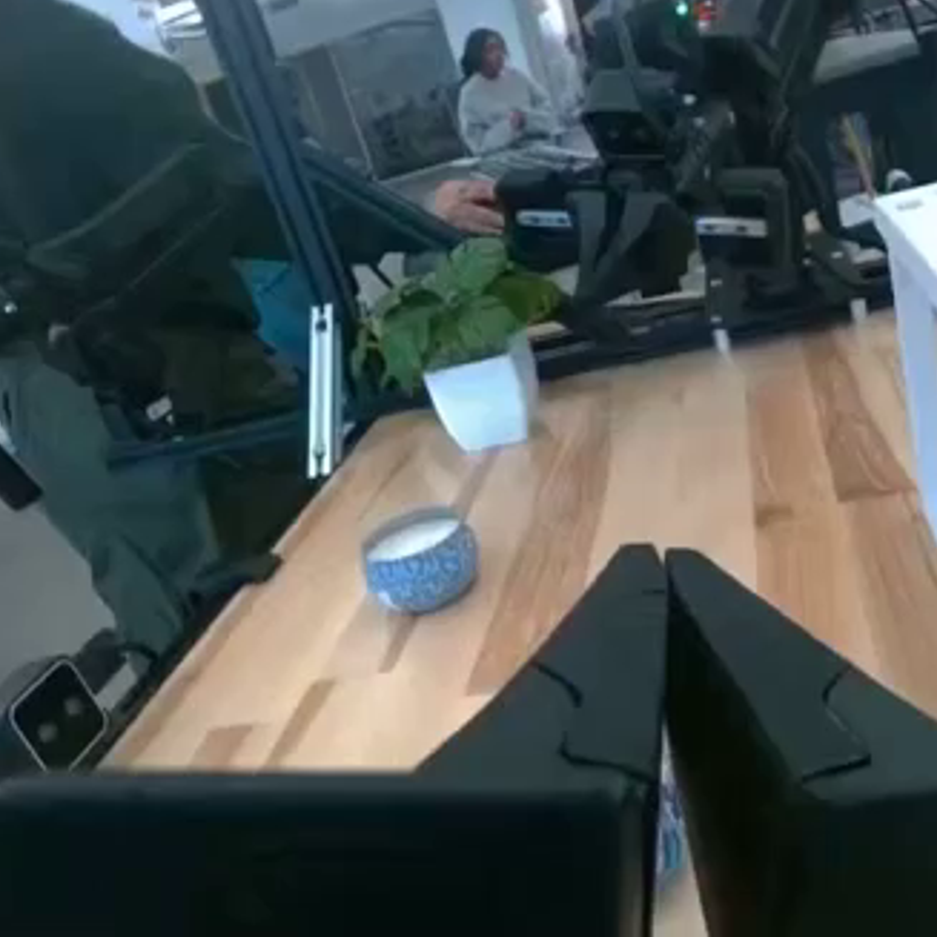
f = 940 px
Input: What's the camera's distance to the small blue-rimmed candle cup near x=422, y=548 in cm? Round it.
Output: 48 cm.
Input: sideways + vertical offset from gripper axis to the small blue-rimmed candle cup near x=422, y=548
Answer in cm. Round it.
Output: Left by 9 cm / down by 17 cm.
